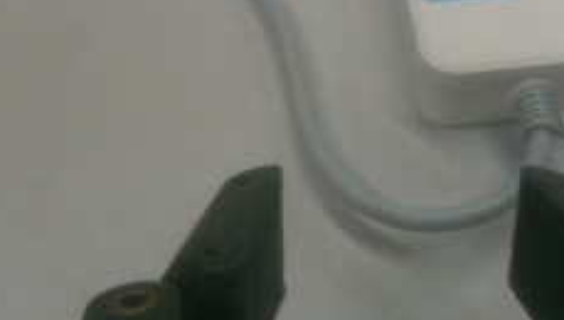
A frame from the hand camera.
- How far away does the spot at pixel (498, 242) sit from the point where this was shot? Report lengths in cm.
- 15.7 centimetres.
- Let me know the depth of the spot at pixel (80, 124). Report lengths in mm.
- 213 millimetres.
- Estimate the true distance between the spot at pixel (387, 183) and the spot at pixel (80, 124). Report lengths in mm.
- 119 millimetres.
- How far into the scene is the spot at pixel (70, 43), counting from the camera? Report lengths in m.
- 0.240 metres.
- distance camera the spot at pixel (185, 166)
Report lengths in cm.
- 19.3 centimetres.
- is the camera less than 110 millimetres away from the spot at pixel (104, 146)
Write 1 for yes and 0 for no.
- 0
